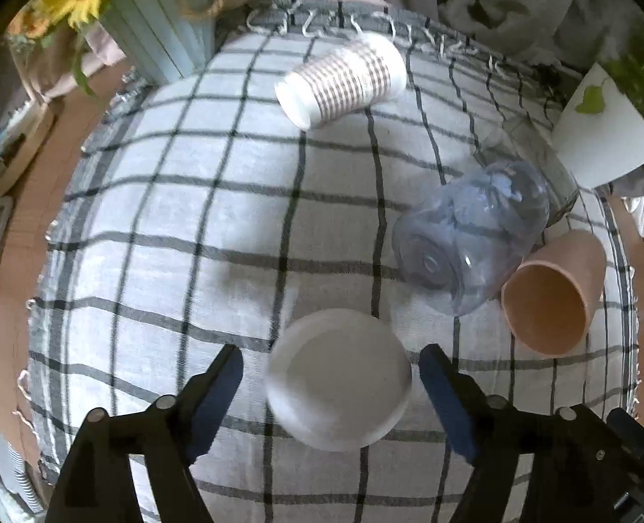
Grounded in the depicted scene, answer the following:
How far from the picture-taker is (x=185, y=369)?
149mm

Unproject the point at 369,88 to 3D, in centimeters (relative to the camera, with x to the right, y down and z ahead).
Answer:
(3.7, -14.0, 18.5)

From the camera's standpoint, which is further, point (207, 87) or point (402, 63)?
point (207, 87)

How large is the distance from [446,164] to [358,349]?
0.19m

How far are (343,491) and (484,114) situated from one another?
39.1 centimetres

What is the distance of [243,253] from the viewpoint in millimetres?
175

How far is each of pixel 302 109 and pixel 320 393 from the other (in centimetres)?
19.1

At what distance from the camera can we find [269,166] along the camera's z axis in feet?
0.65

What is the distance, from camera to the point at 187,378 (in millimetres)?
147

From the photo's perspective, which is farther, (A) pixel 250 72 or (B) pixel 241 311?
(A) pixel 250 72

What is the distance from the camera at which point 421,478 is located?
132mm

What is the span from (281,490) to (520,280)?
0.22 metres

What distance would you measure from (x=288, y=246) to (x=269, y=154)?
82 millimetres

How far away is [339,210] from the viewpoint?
19.0 cm

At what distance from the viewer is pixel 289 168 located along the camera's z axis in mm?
200

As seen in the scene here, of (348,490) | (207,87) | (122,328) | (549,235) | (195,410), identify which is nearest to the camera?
(195,410)

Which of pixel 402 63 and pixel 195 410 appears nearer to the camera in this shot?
pixel 195 410

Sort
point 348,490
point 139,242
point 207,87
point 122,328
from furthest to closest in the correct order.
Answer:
point 207,87 → point 139,242 → point 122,328 → point 348,490

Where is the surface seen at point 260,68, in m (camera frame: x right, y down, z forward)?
(-0.071, -0.218, 0.245)

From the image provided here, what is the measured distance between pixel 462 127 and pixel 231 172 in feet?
0.76

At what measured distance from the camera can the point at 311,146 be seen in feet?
0.68

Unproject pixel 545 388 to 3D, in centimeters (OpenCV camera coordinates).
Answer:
(18.9, 10.5, 15.4)

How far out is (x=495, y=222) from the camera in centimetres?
12.1
